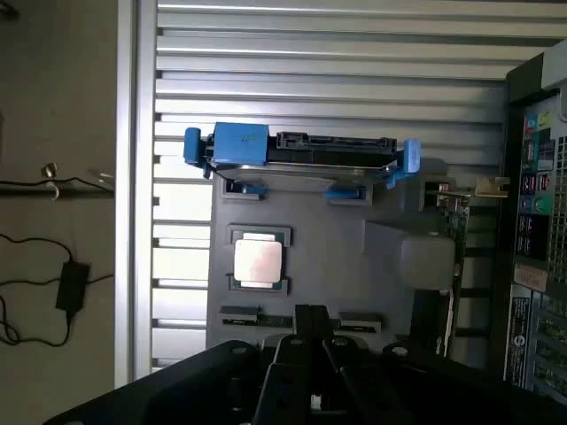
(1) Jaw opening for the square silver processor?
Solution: about 1.6 inches
